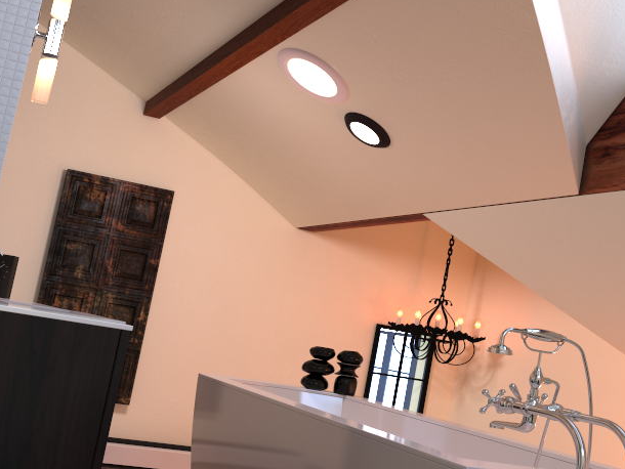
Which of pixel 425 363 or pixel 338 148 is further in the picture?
pixel 425 363

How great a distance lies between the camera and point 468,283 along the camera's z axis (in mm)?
6247

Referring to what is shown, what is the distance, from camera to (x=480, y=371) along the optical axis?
5956mm

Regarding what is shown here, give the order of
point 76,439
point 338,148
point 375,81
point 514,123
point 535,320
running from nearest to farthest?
point 76,439 → point 514,123 → point 375,81 → point 338,148 → point 535,320

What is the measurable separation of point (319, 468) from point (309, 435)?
13 cm

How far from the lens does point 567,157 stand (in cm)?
323

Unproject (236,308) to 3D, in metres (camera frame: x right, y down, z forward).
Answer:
(-0.47, 0.46, 5.56)

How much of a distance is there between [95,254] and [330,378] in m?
1.71

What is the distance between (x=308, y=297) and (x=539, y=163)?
8.57 ft

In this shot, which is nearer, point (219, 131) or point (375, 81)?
point (375, 81)

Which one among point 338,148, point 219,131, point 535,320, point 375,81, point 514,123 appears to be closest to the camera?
point 514,123

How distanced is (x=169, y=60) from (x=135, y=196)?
3.21 feet

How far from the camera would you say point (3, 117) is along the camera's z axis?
1725 mm

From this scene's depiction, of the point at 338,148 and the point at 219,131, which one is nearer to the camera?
the point at 338,148

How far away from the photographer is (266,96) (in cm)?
432

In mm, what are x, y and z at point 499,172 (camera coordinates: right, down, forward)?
(725, -241, 3604)

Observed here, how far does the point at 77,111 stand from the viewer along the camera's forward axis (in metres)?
5.22

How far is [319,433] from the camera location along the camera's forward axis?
2.84 metres

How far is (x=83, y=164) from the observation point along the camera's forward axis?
5208 millimetres

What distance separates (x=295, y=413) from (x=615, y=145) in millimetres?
1459

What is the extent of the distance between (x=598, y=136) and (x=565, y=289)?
666mm

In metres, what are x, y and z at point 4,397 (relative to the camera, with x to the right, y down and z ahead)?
(-0.67, 0.36, 1.93)

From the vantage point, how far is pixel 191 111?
5.09 meters
